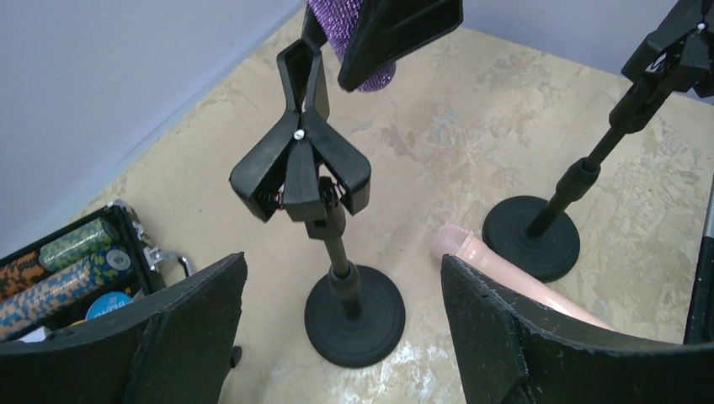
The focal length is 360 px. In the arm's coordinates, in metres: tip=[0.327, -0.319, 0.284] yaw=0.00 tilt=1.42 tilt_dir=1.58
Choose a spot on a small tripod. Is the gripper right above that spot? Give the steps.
Small tripod: pixel (355, 313)
Spot straight below the gripper: (372, 368)
Error right in the image ≈ -0.015 m
Error up in the image ≈ 0.048 m
Image right, in the arm's axes = (cos(yaw), sin(yaw)) = (cos(0.00), sin(0.00)) = (1.000, 0.000)
Image up, in the arm's axes = (-sin(yaw), cos(yaw)) = (0.000, 1.000)
Move = error right · image right + error up · image up = -0.015 · (1.000, 0.000) + 0.048 · (0.000, 1.000) = (-0.015, 0.048) m
Target = tip + move = (0.327, -0.319) + (-0.015, 0.048) = (0.312, -0.271) m
Distance to move = √((-0.015)² + 0.048²) = 0.050 m
Lined up (within 0.02 m)? 0.050 ≥ 0.02, so no
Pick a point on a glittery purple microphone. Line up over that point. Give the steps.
Glittery purple microphone: pixel (331, 17)
Spot straight below the gripper: (372, 368)
Error right in the image ≈ -0.008 m
Error up in the image ≈ 0.141 m
Image right, in the arm's axes = (cos(yaw), sin(yaw)) = (cos(0.00), sin(0.00)) = (1.000, 0.000)
Image up, in the arm's axes = (-sin(yaw), cos(yaw)) = (0.000, 1.000)
Move = error right · image right + error up · image up = -0.008 · (1.000, 0.000) + 0.141 · (0.000, 1.000) = (-0.008, 0.141) m
Target = tip + move = (0.327, -0.319) + (-0.008, 0.141) = (0.319, -0.178) m
Distance to move = √((-0.008)² + 0.141²) = 0.141 m
Lined up to begin with (within 0.02 m)? 0.141 ≥ 0.02, so no
